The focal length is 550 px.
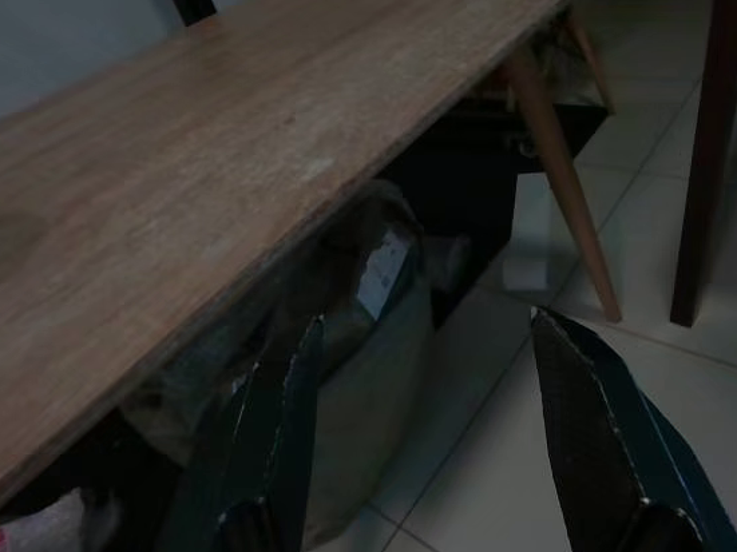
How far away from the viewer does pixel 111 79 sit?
78.9 cm

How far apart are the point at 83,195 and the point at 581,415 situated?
19.51 inches

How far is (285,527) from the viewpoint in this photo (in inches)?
2.94

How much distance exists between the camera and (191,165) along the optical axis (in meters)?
0.474

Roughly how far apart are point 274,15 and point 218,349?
0.513 meters

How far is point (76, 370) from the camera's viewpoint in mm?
309

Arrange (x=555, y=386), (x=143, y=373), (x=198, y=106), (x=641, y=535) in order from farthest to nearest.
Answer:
1. (x=198, y=106)
2. (x=143, y=373)
3. (x=555, y=386)
4. (x=641, y=535)

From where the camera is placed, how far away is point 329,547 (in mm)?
874

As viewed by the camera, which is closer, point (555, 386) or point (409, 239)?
point (555, 386)

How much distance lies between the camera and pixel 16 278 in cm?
40.1

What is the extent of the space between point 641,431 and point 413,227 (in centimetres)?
73.0

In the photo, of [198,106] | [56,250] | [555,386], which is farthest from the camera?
[198,106]

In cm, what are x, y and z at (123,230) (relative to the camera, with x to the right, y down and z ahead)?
(-18.4, -3.4, 41.6)

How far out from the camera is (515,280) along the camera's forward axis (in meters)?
1.119

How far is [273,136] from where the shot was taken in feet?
1.554

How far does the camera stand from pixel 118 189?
473mm

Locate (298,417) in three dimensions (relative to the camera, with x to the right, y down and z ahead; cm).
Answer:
(-1.1, 2.2, 8.6)

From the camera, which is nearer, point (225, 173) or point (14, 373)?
point (14, 373)

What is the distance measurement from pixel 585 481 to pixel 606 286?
962mm

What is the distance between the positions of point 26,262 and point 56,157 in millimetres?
212

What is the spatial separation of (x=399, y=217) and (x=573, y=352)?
27.58 inches

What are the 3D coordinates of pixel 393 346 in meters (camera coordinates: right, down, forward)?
(0.033, 0.091, 0.708)

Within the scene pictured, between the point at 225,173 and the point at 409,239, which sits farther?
the point at 409,239
